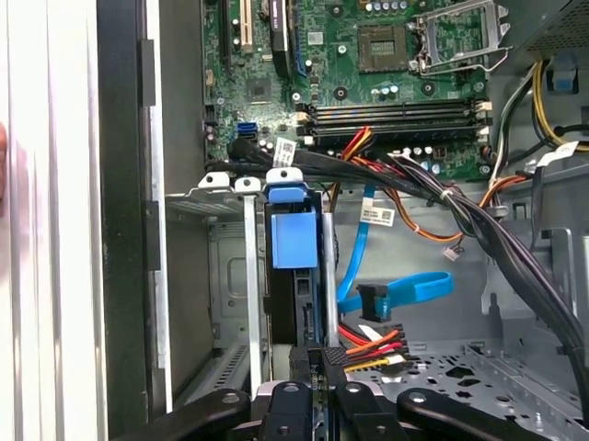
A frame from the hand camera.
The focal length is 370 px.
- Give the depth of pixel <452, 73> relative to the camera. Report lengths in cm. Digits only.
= 31.2
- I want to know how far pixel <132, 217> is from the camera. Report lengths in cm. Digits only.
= 16.1
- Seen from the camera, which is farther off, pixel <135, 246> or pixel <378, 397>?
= pixel <135, 246>
